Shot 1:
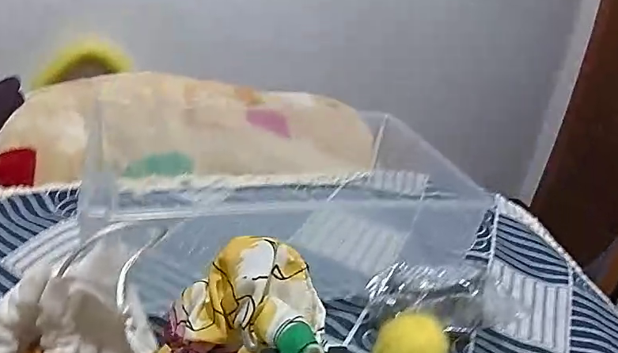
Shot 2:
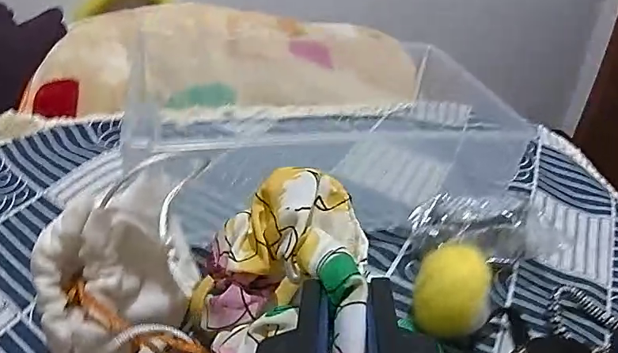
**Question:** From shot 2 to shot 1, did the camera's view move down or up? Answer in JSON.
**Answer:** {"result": "up"}

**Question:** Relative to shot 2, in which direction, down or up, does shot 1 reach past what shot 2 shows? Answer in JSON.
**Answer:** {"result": "up"}

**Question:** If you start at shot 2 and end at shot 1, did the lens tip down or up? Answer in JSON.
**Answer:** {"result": "up"}

